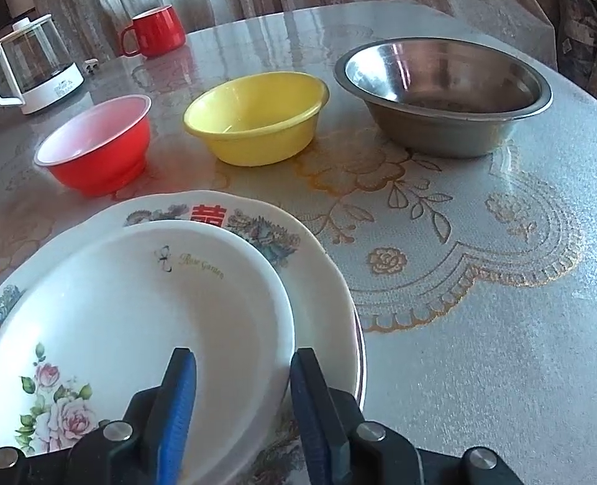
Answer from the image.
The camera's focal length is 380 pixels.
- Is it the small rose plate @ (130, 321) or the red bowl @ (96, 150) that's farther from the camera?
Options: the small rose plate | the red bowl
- the red bowl
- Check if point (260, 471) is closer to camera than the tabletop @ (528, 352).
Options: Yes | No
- Yes
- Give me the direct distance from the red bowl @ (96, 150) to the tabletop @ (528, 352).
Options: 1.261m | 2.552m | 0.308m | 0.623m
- 0.308m
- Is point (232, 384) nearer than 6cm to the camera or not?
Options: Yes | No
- No
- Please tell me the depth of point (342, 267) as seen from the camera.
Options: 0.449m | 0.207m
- 0.207m
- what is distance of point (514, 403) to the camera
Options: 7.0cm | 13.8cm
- 13.8cm
